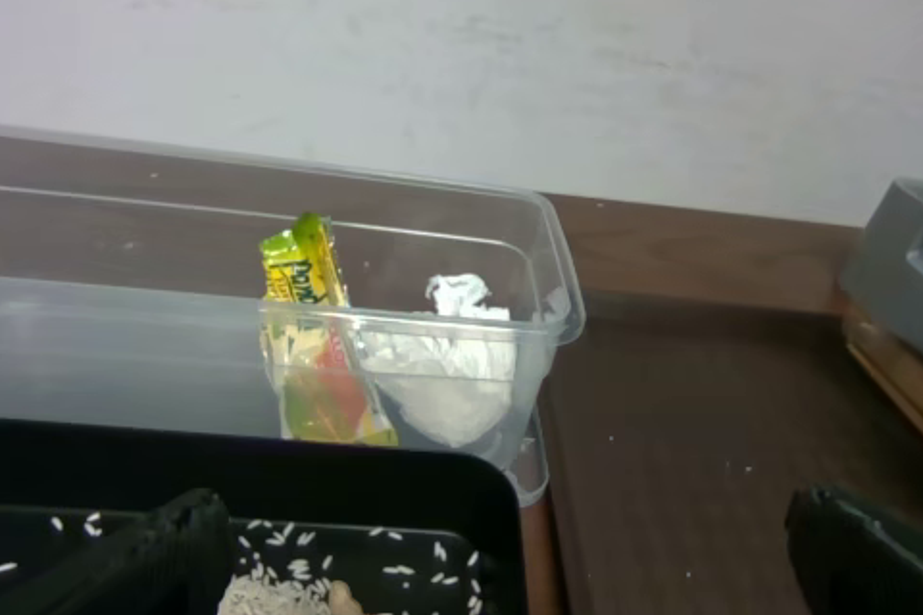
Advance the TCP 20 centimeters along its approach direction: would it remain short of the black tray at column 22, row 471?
Nope.
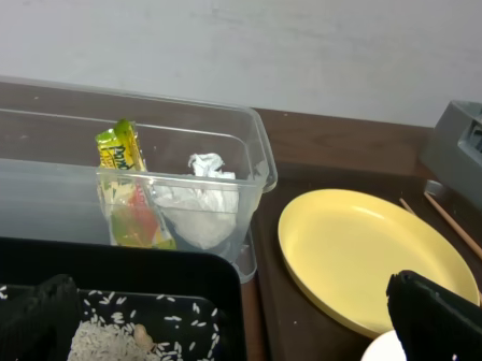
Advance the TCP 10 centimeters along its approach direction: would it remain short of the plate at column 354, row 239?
Yep.
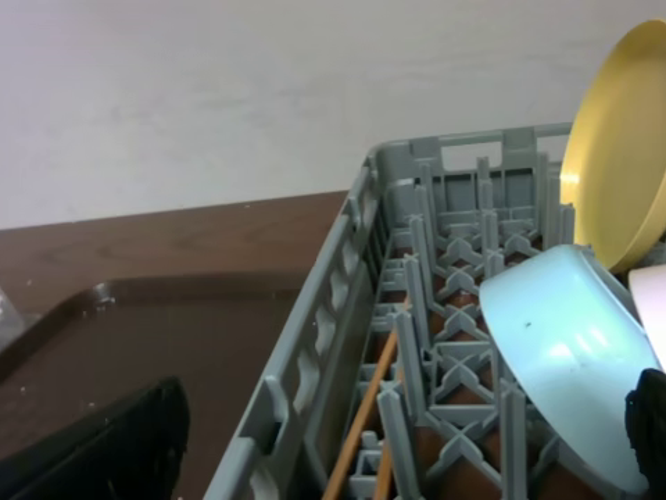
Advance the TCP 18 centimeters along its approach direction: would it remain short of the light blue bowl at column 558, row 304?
Nope.
